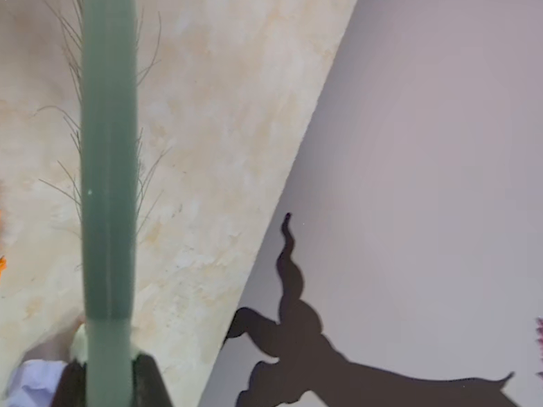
depth from camera for the surface at x=528, y=311
I need it in inches.
21.5 inches
Which is nearer to the camera, would you say: the surface at x=245, y=79 or the surface at x=536, y=239?
the surface at x=245, y=79
Estimate the true distance between the surface at x=477, y=371 and the surface at x=390, y=215. I need it in inches.
5.9 inches
At what distance from the camera does the surface at x=477, y=371 appear? I need it in inches.
21.5 inches
The surface at x=390, y=215 and the surface at x=120, y=314: which is further from the camera?
the surface at x=390, y=215
What is the distance between the camera and the surface at x=253, y=170? I need it in inches.
18.9 inches
How far apart are the surface at x=253, y=170 and the surface at x=245, y=79 in real space, point to point? I need it in inches.
3.9 inches
How far is the surface at x=120, y=314 located from the surface at x=528, y=311? I need it in inches.
20.9 inches
